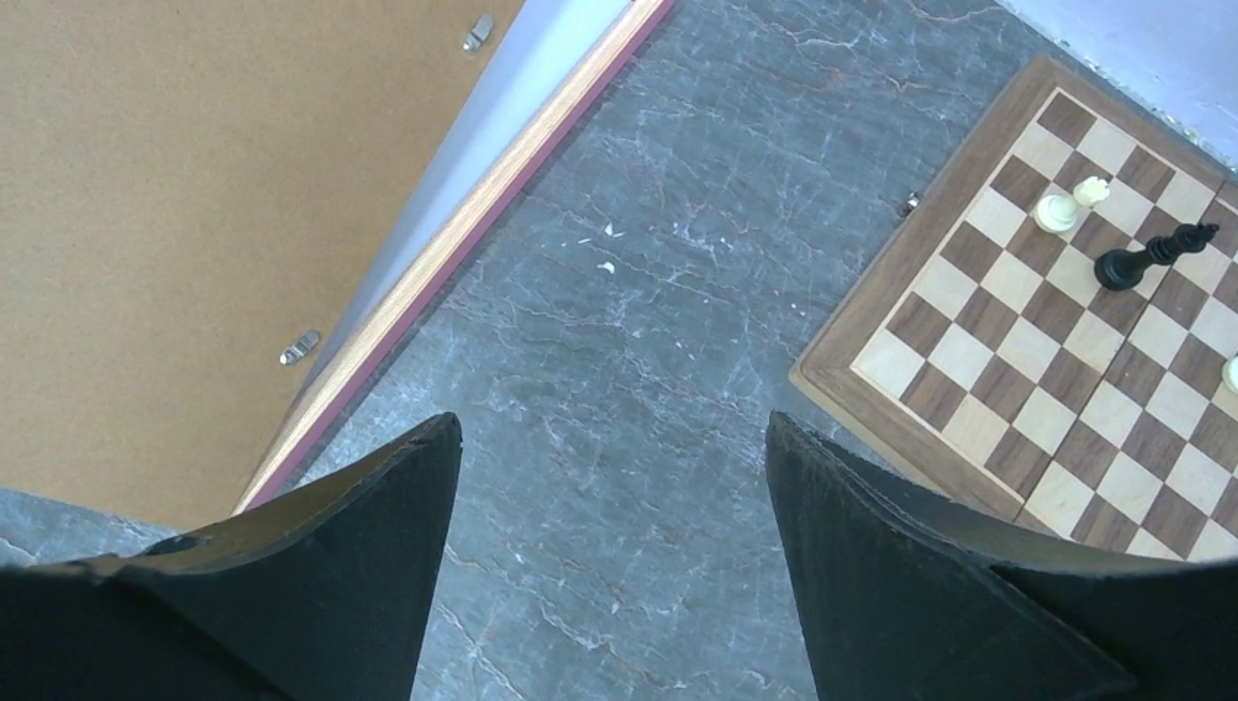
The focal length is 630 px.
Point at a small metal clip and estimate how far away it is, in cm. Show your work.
Pixel: (307, 342)
Edges: (281, 364), (317, 333)
Size in pixels = √((317 − 281)² + (364 − 333)²) = 48 px
Physical size ≈ 2.4 cm
Depth = focal length × physical size / size in pixels = 630 × 2.4 / 48 = 31.5 cm
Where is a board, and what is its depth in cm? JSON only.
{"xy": [1025, 383], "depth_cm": 36.4}
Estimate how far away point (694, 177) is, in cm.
41.0
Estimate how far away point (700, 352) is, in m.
0.38
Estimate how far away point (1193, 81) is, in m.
0.44
